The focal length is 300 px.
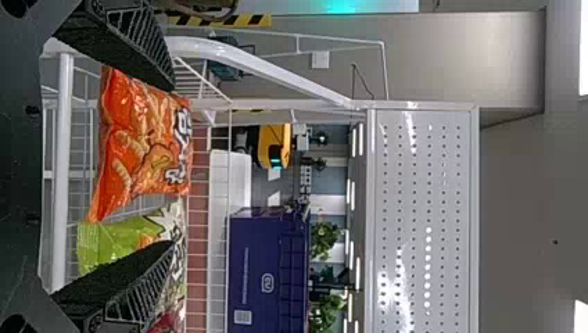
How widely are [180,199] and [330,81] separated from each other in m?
1.786

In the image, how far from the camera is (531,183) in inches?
81.26

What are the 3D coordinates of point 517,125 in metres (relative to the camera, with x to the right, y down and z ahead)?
(1.682, -0.299, 2.236)

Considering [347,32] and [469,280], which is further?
[347,32]

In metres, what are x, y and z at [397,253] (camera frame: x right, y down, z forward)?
(0.179, 0.153, 0.520)

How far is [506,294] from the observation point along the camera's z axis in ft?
7.486

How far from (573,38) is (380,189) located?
2.127 m

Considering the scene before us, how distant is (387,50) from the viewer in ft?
6.838

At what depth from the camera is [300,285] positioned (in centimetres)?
114.4

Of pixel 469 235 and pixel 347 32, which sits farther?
pixel 347 32

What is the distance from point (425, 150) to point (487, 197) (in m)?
2.539

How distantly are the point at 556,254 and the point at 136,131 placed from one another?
2.419 meters

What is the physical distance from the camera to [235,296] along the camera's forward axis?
3.883 feet

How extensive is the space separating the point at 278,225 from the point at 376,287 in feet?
2.169

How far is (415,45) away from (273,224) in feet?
5.468

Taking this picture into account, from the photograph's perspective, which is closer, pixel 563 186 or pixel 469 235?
pixel 469 235

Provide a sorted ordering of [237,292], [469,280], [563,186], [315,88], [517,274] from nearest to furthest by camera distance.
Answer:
[315,88]
[469,280]
[237,292]
[563,186]
[517,274]

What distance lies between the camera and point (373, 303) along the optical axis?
0.530 meters

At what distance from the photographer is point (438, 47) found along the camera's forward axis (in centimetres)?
204.7

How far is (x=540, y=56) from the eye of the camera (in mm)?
1981

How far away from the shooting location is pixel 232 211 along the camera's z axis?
1.280 metres

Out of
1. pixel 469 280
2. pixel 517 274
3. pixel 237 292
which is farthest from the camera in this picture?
pixel 517 274

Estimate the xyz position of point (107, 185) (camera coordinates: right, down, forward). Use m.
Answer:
(-0.196, 0.021, 0.314)
